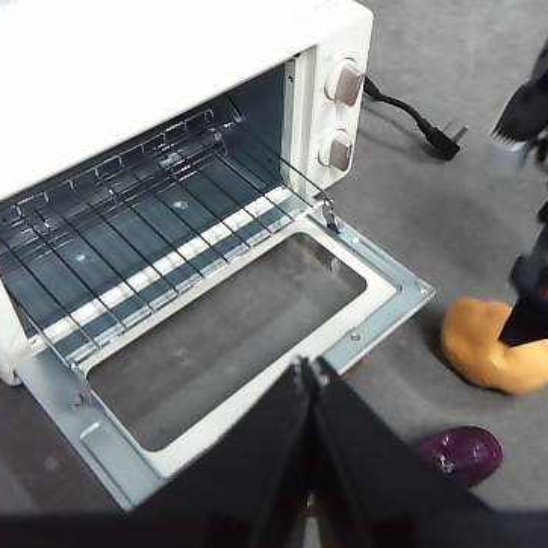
How far sideways, vertically and forward or back is the oven at (73, 76) from the tool tip?
0.160 meters left, 0.013 meters up and 0.369 meters forward
